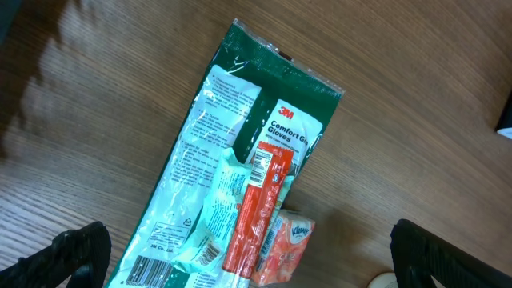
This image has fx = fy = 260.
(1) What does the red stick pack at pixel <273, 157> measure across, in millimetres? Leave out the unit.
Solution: 27
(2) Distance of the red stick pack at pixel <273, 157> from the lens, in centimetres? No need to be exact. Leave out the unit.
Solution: 23
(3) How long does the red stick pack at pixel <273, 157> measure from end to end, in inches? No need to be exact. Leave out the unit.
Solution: 5
